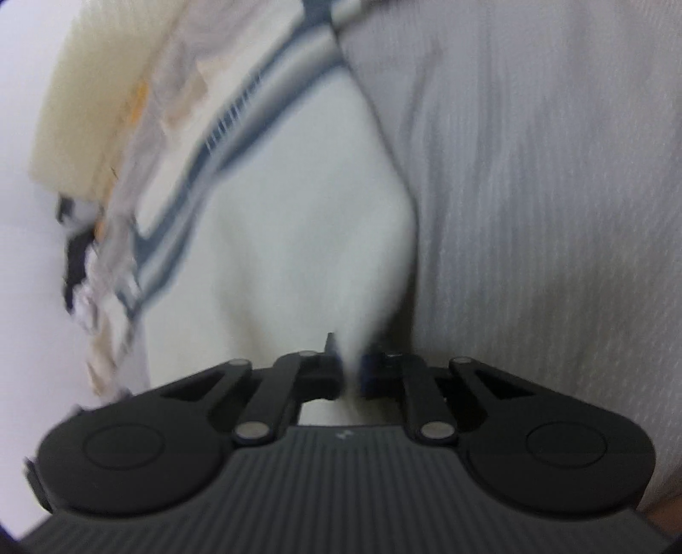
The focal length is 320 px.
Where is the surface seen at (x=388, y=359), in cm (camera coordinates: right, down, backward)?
(1.4, 3.0, -10.0)

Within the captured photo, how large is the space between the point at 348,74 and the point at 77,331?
1709 millimetres

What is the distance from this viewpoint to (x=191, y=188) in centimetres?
39.0

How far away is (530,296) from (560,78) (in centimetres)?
12.8

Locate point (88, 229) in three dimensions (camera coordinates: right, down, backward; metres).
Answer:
(-1.284, -0.195, -1.184)

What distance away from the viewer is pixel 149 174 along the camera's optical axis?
2.225 feet

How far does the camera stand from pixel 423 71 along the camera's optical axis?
0.643ft

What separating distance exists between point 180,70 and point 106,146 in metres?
0.612

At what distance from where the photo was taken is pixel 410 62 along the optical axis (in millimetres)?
206

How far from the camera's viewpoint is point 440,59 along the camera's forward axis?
0.617ft

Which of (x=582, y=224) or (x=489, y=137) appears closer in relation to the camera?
(x=582, y=224)

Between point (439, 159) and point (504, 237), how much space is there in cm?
6.3

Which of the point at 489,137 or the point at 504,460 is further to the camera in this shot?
the point at 489,137

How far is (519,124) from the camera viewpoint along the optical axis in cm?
14.3

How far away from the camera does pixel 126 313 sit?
1.716 ft

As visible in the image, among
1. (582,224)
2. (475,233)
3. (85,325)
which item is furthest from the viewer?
(85,325)

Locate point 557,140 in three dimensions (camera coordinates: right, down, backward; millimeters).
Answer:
(108, -66, -126)

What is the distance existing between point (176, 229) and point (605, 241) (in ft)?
1.484

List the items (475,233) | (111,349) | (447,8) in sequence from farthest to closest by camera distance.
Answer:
(111,349) > (447,8) > (475,233)

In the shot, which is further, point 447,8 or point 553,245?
point 447,8

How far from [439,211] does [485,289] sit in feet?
0.166

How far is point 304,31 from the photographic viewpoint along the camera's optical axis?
0.278m

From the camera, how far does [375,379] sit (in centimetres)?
9.2
